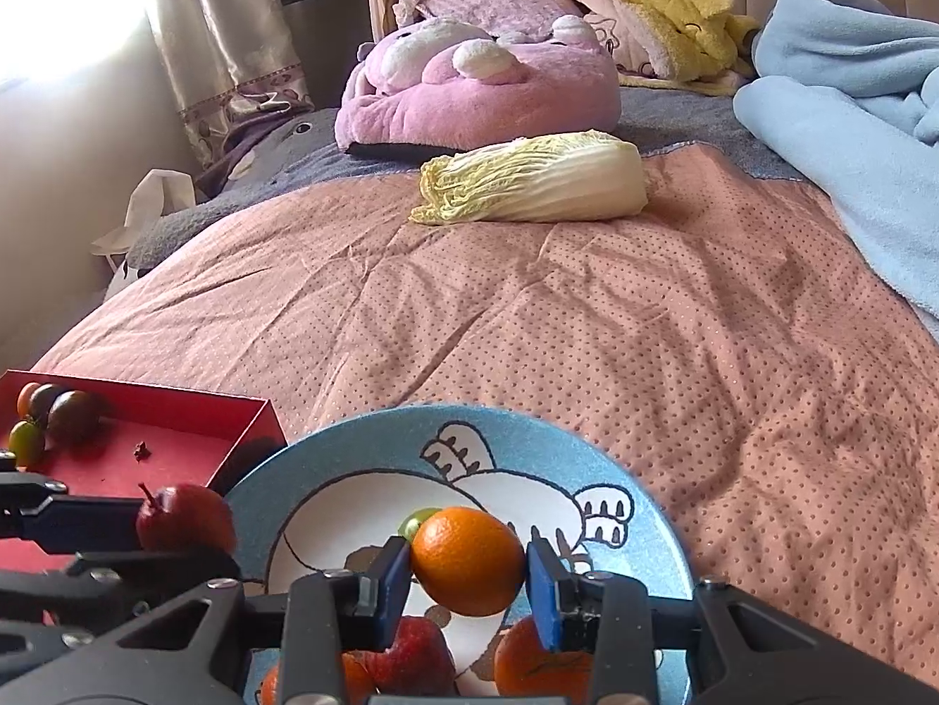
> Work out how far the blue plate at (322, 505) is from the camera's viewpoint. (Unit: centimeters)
Around 23.6 cm.
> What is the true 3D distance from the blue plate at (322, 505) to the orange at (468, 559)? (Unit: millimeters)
Around 127 mm.
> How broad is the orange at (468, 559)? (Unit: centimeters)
Around 3.1 cm.
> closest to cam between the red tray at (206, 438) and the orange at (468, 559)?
The orange.
